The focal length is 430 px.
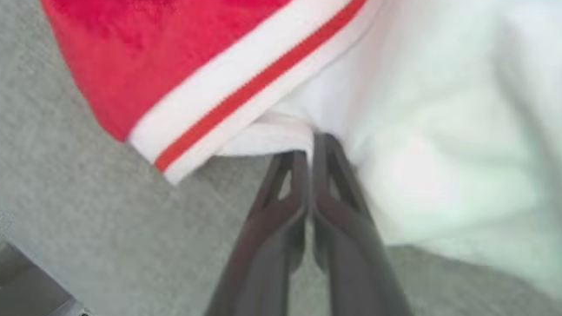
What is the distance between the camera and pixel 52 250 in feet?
0.456

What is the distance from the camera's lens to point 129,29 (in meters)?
0.099

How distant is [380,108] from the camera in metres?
0.092

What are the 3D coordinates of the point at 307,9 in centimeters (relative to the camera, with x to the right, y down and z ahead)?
(0.6, -3.3, 9.1)

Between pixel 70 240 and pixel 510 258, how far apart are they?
0.403 feet

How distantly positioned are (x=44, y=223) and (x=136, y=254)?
1.28 inches

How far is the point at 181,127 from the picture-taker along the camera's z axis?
9.8cm

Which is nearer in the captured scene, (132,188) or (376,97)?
(376,97)

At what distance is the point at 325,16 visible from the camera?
0.300 feet

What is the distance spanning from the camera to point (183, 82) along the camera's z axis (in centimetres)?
9.6

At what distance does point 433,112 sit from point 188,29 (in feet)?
0.190

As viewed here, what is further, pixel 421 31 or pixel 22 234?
pixel 22 234

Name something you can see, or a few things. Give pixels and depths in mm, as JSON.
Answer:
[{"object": "garment", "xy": [519, 10], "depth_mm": 79}]

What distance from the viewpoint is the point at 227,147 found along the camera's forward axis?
104mm

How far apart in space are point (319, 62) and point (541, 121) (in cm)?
4.8

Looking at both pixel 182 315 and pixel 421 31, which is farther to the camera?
pixel 182 315

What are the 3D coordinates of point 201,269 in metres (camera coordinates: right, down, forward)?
(-0.022, 0.031, 0.126)

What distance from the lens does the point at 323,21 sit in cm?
9.2
